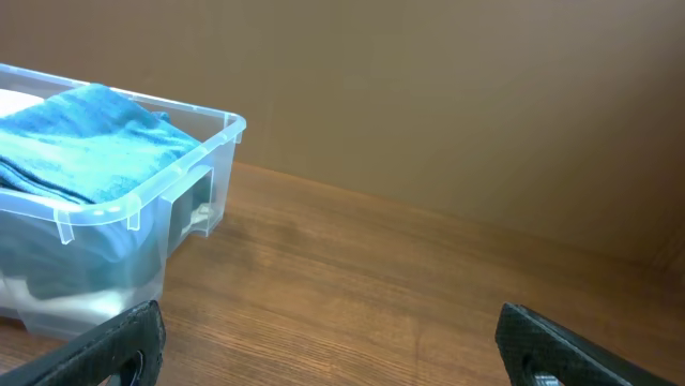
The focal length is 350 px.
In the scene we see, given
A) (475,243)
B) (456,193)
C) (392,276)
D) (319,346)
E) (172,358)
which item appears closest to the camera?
(172,358)

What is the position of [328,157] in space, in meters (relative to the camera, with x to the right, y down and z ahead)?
(-0.020, -0.062, 0.624)

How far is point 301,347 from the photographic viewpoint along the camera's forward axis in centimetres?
30.9

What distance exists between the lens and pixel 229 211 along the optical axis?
48.9 cm

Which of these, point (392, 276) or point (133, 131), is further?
point (392, 276)

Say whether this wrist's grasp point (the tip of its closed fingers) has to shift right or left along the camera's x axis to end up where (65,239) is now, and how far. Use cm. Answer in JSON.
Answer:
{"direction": "left", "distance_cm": 16.9}

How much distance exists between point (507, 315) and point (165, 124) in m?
0.404

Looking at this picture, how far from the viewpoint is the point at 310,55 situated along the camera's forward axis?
552 millimetres

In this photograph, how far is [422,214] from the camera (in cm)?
59.7

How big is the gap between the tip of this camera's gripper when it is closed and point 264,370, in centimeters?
22.6

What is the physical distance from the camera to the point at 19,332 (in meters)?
0.271

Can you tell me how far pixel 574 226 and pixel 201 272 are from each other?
598mm

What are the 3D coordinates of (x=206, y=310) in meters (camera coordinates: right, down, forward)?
(-0.125, 0.111, 0.325)

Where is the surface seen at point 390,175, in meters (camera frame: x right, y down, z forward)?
(0.091, -0.030, 0.618)

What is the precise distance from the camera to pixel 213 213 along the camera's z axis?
1.427 feet

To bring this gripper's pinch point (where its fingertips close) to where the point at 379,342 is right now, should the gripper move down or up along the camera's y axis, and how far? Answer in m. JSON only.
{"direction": "down", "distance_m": 0.109}

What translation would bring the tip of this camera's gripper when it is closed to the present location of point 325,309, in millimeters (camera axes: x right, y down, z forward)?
(-13, 85, 262)

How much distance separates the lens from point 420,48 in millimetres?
519

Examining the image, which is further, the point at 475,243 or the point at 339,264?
the point at 475,243

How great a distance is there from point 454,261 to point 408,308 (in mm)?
139

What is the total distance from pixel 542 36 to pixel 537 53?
0.069 ft

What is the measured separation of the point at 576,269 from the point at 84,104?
691 millimetres

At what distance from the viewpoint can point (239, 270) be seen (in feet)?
1.255

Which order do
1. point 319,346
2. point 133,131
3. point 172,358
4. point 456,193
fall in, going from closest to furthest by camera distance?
point 172,358 → point 319,346 → point 133,131 → point 456,193

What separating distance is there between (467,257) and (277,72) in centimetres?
41.6

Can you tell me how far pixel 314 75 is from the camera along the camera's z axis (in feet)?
1.856
